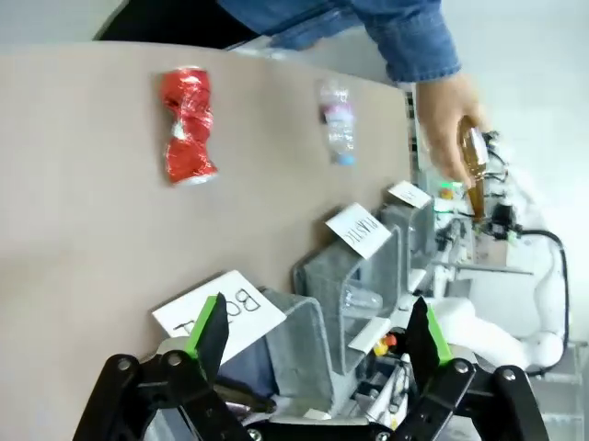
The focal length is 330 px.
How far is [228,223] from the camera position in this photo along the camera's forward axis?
0.45m

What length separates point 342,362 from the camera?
1.815 feet

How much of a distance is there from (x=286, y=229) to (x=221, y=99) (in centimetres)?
23.4

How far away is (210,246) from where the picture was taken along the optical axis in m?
0.42

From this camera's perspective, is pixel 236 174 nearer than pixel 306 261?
Yes

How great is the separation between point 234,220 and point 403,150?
747 millimetres

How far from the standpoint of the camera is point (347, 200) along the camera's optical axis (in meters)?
0.72

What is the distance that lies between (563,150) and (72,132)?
3.69 metres

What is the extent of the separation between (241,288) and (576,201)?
11.796 feet

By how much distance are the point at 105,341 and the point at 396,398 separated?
4.343ft

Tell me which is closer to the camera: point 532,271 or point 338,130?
point 338,130

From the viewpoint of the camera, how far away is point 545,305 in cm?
81.0

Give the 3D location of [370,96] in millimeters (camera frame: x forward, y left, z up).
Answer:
(801, -195, 331)

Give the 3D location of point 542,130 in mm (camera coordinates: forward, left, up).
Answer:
(2566, -2457, 947)

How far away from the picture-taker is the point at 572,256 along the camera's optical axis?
2.63m

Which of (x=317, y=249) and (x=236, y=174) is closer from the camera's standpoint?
(x=236, y=174)

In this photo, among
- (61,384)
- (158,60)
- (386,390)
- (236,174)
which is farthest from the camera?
(386,390)

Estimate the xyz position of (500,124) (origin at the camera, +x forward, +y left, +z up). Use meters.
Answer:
(2.827, -2.080, 1.022)

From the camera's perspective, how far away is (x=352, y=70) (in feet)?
8.32

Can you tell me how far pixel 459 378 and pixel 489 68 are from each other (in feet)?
11.83

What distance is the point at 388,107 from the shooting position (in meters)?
0.91

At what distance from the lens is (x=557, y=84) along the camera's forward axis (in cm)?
230.7

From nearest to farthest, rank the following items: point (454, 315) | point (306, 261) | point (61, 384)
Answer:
point (61, 384) < point (306, 261) < point (454, 315)
